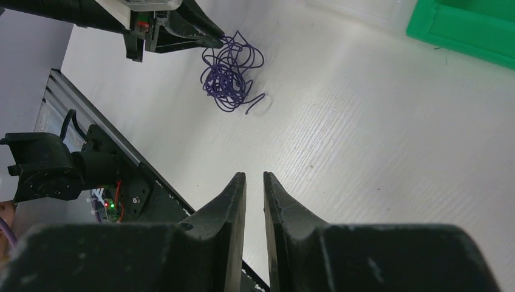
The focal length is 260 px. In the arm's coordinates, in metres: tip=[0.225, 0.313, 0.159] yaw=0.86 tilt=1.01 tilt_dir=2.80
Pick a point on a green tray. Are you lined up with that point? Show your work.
Green tray: at (466, 25)
Where the gripper would land if lowered vertically: (324, 165)
Offset right in the image ≈ 0.116 m
Offset up in the image ≈ 0.105 m
Image right, in the arm's axes = (cos(yaw), sin(yaw)) = (cos(0.86), sin(0.86)) = (0.652, 0.758)
Image up, in the arm's axes = (-sin(yaw), cos(yaw)) = (-0.758, 0.652)
Move = offset right × image right + offset up × image up = 0.116 × (0.652, 0.758) + 0.105 × (-0.758, 0.652) = (-0.004, 0.156) m
Target = tip + move = (0.225, 0.313) + (-0.004, 0.156) = (0.221, 0.469) m
Distance to move = √((-0.004)² + 0.156²) = 0.156 m
Lined up (within 0.02 m)? 0.156 ≥ 0.02, so no
